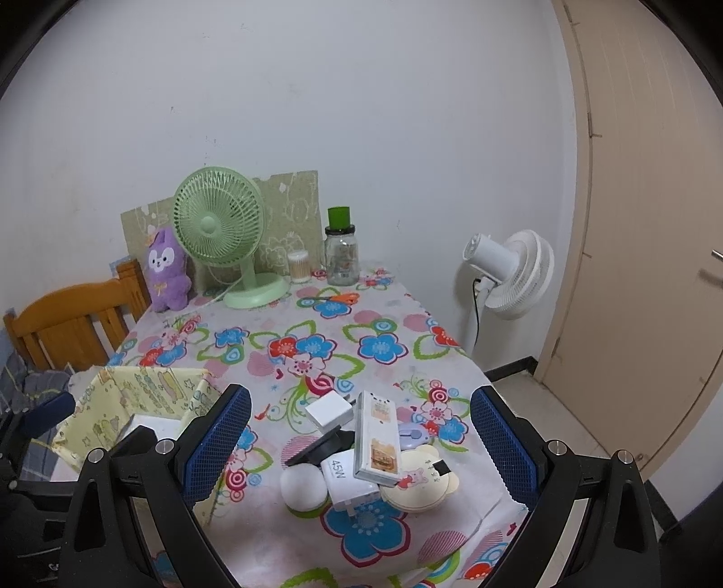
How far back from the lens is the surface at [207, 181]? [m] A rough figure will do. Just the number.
0.43
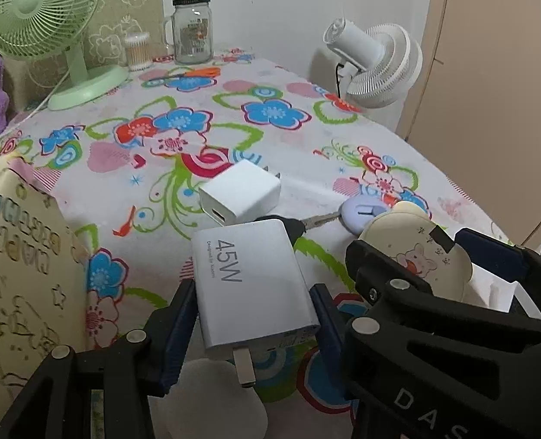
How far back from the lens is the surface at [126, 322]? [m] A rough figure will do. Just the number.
0.13
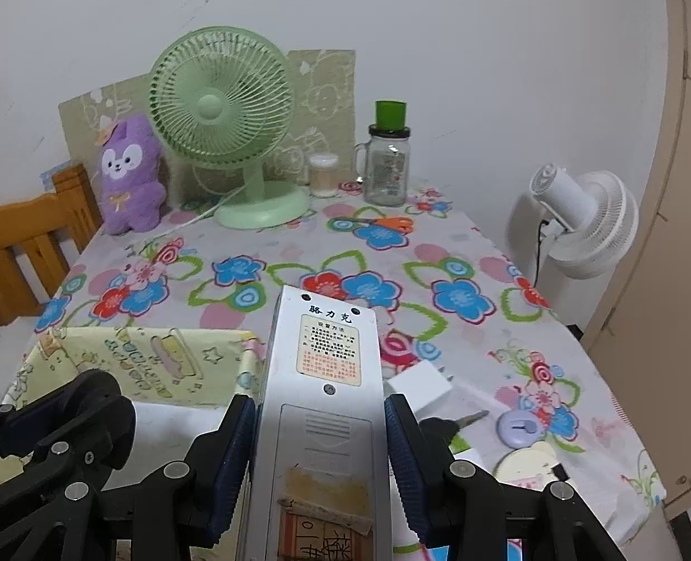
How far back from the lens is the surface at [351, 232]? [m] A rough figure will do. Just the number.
0.52
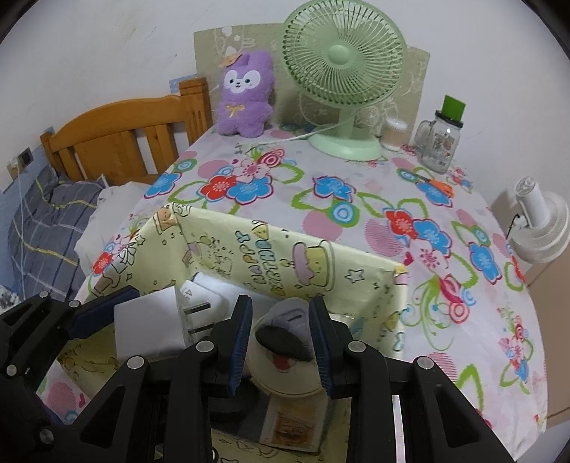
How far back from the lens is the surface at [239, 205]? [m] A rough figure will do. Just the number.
0.33
